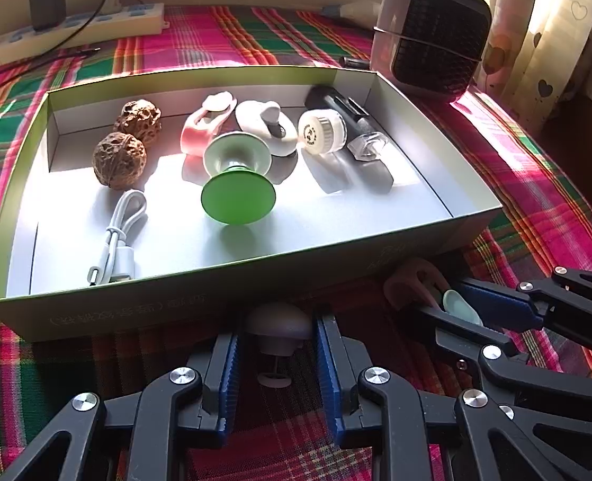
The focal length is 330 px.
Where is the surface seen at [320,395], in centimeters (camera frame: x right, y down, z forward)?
(1.0, 6.0, 11.7)

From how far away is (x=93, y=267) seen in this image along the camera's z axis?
0.10 meters

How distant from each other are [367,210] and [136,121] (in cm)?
13.7

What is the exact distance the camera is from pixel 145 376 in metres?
0.11

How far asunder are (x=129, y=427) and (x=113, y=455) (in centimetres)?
1.2

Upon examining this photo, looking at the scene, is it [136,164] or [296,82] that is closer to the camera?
[136,164]

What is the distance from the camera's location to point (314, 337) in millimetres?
111

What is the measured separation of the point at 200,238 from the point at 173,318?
0.143 ft

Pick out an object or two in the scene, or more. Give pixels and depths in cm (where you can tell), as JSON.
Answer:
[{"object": "shallow green box", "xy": [473, 210]}, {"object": "grey-white mushroom-shaped knob", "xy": [278, 321], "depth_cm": 10.8}, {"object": "pink clip", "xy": [201, 130], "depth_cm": 16.4}, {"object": "white round hook", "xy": [265, 124], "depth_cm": 17.6}, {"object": "white cap", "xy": [320, 130], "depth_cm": 18.2}, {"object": "white cable", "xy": [119, 241]}]

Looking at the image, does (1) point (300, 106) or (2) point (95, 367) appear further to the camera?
(1) point (300, 106)

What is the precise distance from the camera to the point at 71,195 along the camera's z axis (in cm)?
14.3

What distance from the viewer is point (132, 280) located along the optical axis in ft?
0.29

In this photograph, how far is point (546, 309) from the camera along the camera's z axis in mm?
111

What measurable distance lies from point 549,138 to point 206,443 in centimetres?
110.1

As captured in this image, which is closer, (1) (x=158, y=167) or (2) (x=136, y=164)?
(2) (x=136, y=164)

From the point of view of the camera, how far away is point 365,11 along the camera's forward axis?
403 millimetres

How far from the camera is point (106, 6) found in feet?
0.89

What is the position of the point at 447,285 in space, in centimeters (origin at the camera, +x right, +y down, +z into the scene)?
(6.9, 2.1, 13.6)
